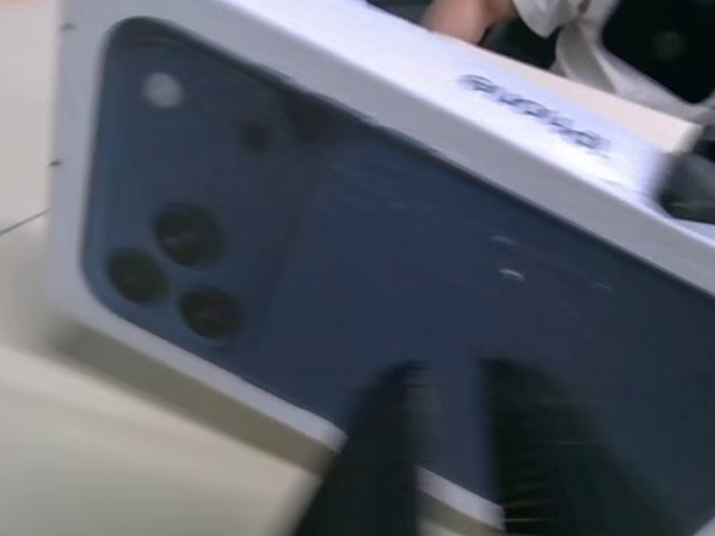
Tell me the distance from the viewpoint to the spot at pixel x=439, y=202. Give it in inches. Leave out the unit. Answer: 5.3
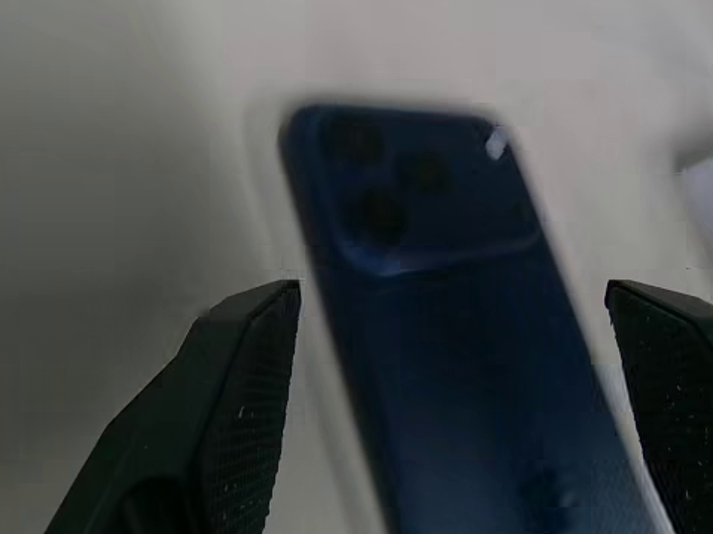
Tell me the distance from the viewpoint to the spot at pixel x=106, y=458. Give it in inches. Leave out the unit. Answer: 2.5
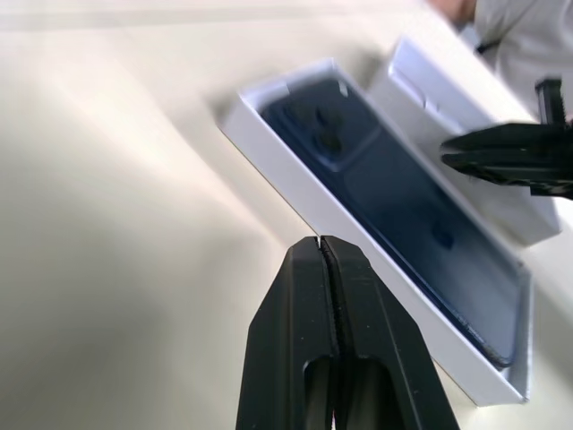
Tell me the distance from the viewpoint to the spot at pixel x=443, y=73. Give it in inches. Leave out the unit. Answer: 11.7
